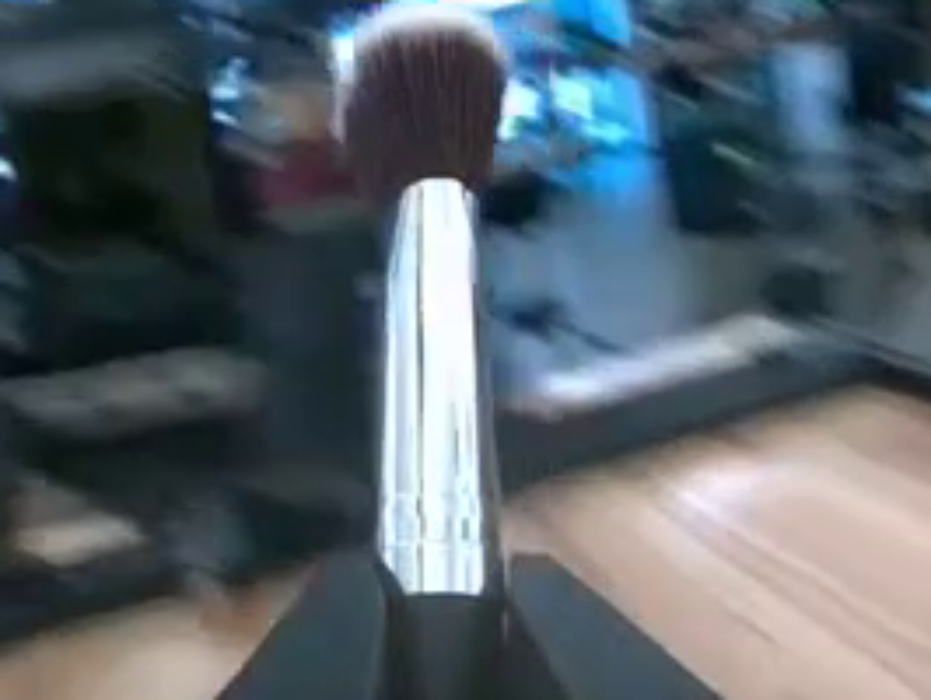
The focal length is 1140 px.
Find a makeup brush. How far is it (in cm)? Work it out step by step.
Location: (432, 71)
Opposite edges: (425, 5), (425, 180)
Size in pixels = 180 - 5 = 175 px
Physical size ≈ 1.9 cm
Depth = focal length · physical size / size in pixels = 1140 · 1.9 / 175 = 12.4 cm
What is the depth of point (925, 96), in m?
4.233
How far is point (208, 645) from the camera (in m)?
0.568
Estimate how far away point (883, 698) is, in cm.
40.2
